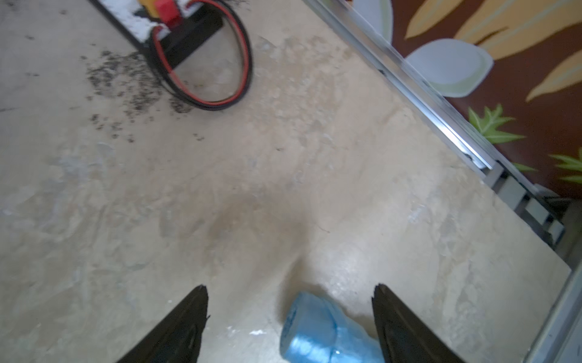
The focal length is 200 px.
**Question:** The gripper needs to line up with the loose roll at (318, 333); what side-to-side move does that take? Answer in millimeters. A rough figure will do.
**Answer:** right: 16

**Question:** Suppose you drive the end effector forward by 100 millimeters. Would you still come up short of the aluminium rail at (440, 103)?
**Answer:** Yes

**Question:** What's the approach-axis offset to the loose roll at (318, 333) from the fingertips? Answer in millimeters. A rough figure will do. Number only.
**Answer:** 7

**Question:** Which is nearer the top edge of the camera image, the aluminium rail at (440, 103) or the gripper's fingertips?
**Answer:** The aluminium rail at (440, 103)

